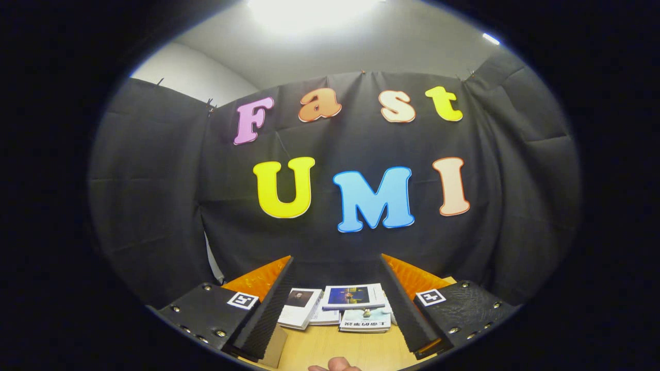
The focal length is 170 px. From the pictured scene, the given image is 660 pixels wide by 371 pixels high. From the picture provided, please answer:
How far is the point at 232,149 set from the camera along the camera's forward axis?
913 mm

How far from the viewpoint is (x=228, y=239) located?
88.0 centimetres

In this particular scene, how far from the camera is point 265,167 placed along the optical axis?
0.853 m

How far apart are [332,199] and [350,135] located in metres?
0.365

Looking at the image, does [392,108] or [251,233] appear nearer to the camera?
[392,108]

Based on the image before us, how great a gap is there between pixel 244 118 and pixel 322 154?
0.677m

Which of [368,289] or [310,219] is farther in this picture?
[310,219]

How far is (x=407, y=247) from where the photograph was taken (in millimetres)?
705

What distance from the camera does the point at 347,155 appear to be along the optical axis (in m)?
0.774

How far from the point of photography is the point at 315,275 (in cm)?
77.7

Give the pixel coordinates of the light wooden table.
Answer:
(330,348)

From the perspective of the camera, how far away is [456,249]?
65.0 centimetres

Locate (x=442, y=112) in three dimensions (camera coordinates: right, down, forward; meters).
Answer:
(0.552, -0.477, 0.655)

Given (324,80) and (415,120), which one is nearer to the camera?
(415,120)

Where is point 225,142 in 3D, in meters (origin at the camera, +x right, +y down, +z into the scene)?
(-0.756, -0.389, 0.932)

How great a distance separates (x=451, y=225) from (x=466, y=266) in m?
0.323

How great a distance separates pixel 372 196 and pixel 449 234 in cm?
44.7

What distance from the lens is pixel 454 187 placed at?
2.154ft
